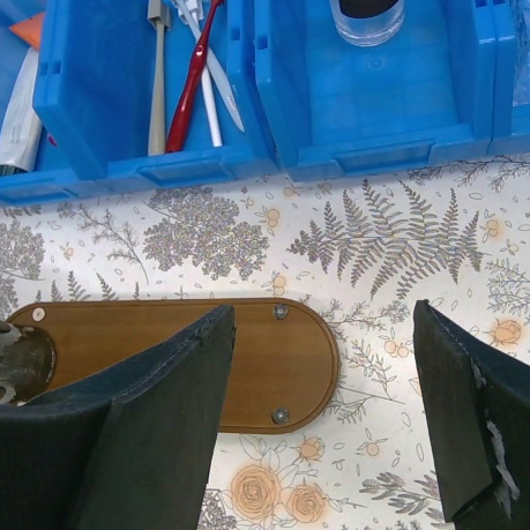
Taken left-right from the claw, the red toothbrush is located 13.3 centimetres to the left.
